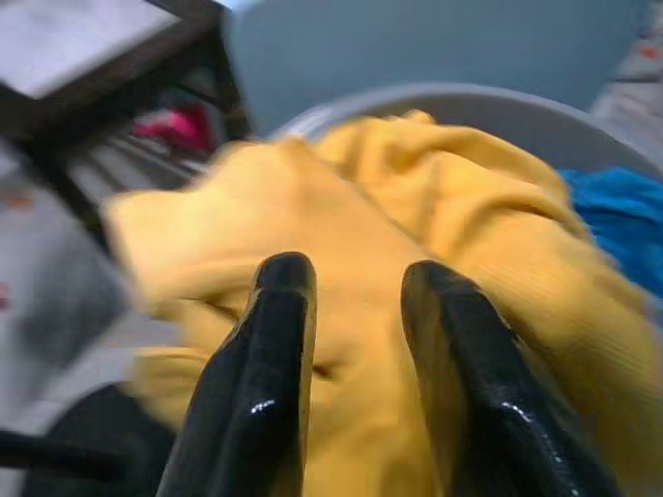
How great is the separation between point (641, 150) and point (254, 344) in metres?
0.362

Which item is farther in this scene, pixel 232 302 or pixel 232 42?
pixel 232 42

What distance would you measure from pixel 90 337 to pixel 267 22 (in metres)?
0.788

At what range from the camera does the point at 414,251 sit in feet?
0.503

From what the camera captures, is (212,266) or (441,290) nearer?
(441,290)

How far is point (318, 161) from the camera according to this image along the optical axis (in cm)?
19.3

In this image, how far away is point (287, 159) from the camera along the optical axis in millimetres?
191

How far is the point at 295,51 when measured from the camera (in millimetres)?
360

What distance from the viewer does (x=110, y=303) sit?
2.969ft

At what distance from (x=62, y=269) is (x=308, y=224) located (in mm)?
976

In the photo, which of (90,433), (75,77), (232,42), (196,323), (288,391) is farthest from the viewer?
(90,433)

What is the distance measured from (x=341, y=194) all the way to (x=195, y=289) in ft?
0.227

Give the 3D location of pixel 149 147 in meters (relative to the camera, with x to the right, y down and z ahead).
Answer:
(-0.496, -0.275, 1.129)

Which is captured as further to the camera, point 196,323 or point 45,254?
point 45,254

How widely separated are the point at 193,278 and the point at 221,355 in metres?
0.097

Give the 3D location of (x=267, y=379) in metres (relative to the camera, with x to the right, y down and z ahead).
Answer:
(-0.010, 0.019, 0.060)

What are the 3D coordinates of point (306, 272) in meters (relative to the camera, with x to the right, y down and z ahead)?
(-0.006, 0.005, 0.089)

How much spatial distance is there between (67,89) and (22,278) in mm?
550

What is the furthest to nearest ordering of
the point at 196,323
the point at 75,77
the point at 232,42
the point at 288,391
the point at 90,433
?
the point at 90,433, the point at 75,77, the point at 232,42, the point at 196,323, the point at 288,391

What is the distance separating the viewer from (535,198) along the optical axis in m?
0.173

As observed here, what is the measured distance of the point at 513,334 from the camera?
2.73 inches

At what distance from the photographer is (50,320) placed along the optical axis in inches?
34.83

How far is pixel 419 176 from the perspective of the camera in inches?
8.08
